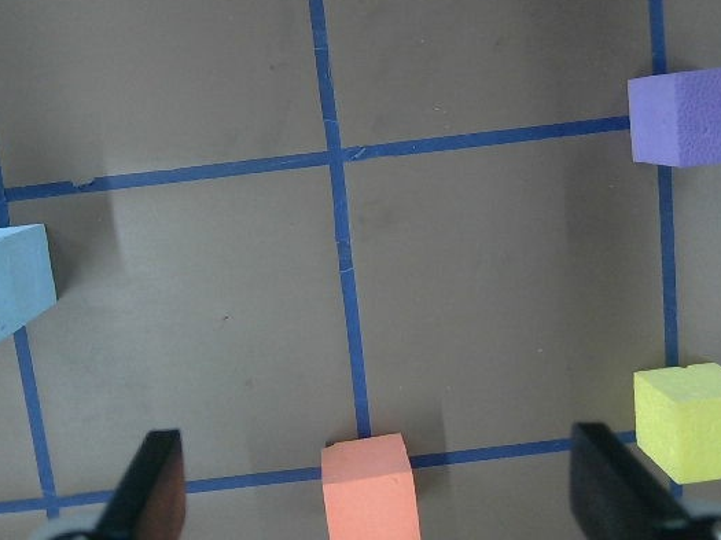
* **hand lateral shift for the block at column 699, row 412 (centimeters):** 23.8 to the right
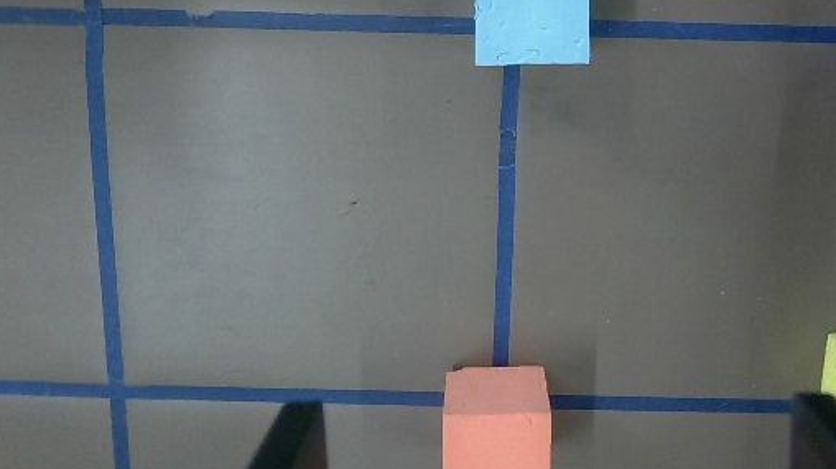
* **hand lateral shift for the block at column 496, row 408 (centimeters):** 1.3 to the left
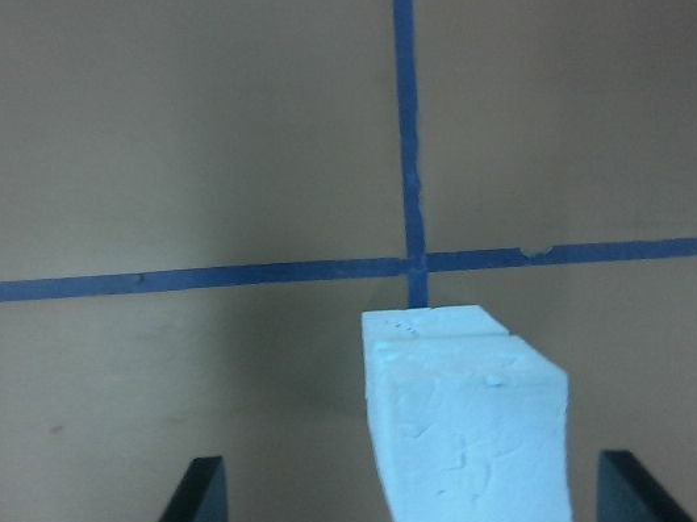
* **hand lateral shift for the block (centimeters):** 2.2 to the right
